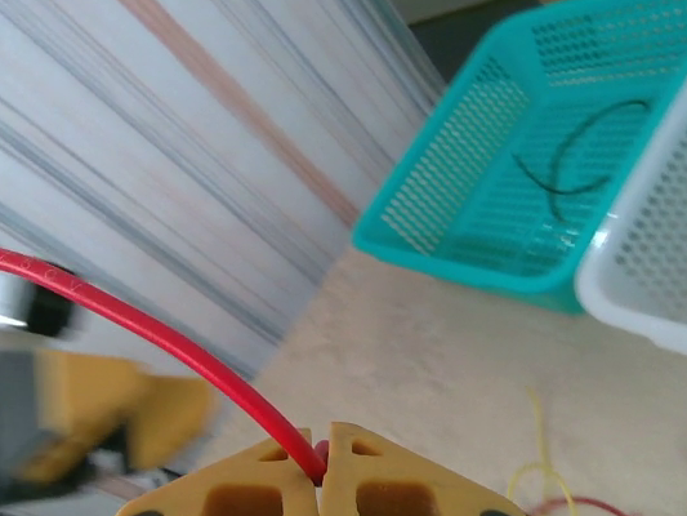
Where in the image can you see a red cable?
(52, 276)

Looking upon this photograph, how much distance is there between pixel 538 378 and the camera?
17.41 inches

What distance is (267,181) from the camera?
738 mm

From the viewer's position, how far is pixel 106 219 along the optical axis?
62.5cm

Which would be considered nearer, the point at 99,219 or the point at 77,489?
the point at 77,489

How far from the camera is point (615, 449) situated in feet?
1.224

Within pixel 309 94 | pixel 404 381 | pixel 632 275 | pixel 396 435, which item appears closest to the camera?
pixel 632 275

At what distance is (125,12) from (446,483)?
2.218 feet

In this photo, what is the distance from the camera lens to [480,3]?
2.864m

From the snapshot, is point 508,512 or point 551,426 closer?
point 508,512

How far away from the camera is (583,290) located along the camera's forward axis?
34.4 cm

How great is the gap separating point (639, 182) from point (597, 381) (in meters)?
0.157

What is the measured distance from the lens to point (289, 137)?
74.5cm

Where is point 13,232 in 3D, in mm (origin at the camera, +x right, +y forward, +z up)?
(-384, 570, 29)

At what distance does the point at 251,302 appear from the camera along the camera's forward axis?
29.81 inches

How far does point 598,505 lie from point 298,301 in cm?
52.1

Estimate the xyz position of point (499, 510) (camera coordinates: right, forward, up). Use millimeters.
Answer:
(20, 64, -32)

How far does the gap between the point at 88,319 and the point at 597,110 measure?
659mm
